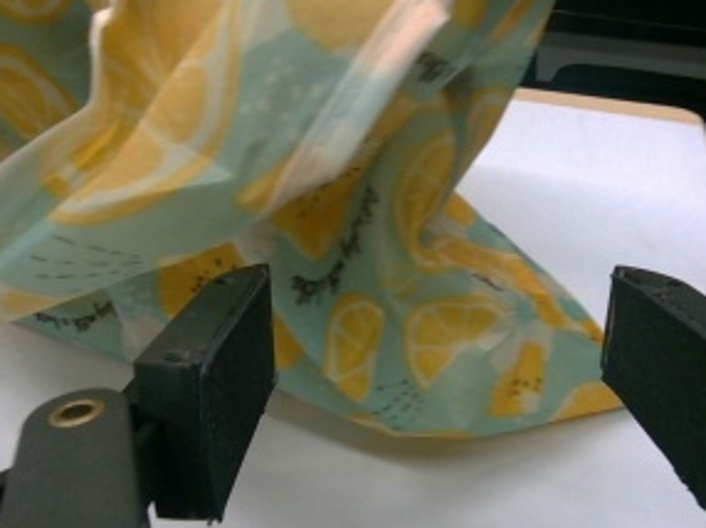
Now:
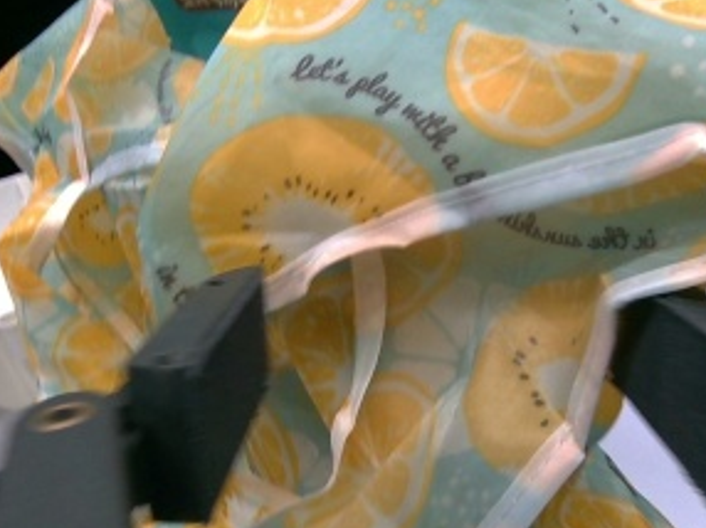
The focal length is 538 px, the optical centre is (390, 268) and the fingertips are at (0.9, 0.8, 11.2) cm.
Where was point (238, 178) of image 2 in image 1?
out of view
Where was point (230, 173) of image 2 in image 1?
out of view
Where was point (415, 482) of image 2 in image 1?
[215, 90]
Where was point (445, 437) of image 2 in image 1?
[255, 22]
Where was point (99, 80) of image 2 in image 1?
out of view
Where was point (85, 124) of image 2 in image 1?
out of view
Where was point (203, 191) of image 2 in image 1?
out of view
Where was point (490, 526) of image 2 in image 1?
[324, 131]
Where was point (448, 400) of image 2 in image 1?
out of view
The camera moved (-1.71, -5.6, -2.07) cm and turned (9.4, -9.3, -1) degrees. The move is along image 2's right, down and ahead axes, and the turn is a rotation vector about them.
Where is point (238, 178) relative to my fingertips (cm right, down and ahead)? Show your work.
In image 1: out of view, so can't triangulate
Depth by eye ≈ 9.6 cm
Right of the camera = (x - centre x) * depth / focal length = (238 - 390) * 9.6 / 538 = -2.7 cm
Down from the camera = (y - centre y) * depth / focal length = (178 - 268) * 9.6 / 538 = -1.6 cm
Offset = (right, down, depth) - fingertips = (-2.7, -1.6, 9.6) - (0.9, 0.8, 11.2) = (-3.6, -2.4, -1.6) cm
Is that point where the fingertips would close? no
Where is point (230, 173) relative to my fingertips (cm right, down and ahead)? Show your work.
In image 1: out of view, so can't triangulate
Depth by eye ≈ 9.7 cm
Right of the camera = (x - centre x) * depth / focal length = (230 - 390) * 9.7 / 538 = -2.9 cm
Down from the camera = (y - centre y) * depth / focal length = (173 - 268) * 9.7 / 538 = -1.7 cm
Offset = (right, down, depth) - fingertips = (-2.9, -1.7, 9.7) - (0.9, 0.8, 11.2) = (-3.8, -2.5, -1.5) cm
Is that point where the fingertips would close? no
